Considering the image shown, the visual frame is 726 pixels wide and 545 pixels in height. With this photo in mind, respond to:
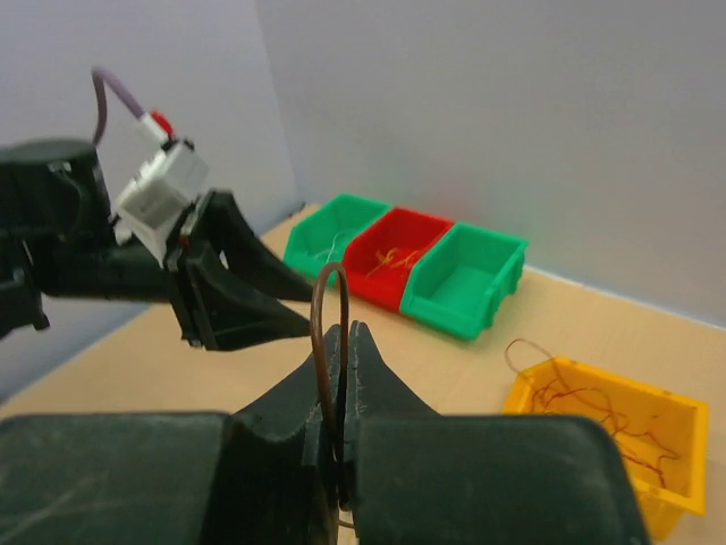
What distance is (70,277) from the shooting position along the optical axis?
0.282m

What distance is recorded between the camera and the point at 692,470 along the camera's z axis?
38.2 cm

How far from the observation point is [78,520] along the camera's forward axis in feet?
0.097

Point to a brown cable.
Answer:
(317, 319)

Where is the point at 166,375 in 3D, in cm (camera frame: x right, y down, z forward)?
(-27.9, 13.9, 62.4)

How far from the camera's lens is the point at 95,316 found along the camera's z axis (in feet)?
2.416

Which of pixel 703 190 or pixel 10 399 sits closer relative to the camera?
pixel 703 190

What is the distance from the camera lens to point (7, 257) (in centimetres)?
26.7

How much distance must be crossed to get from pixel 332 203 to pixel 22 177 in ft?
1.927

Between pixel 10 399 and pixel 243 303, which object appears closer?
pixel 243 303

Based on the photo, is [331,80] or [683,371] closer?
[683,371]

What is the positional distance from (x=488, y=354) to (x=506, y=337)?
1.67 inches

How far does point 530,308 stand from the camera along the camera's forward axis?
2.173 ft

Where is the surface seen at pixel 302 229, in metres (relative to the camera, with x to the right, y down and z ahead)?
(-0.107, -0.078, 0.767)

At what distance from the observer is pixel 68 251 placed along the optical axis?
27.8 cm

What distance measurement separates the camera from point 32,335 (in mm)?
673

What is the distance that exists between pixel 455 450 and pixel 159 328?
75.3 cm

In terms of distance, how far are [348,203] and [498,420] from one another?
818 mm
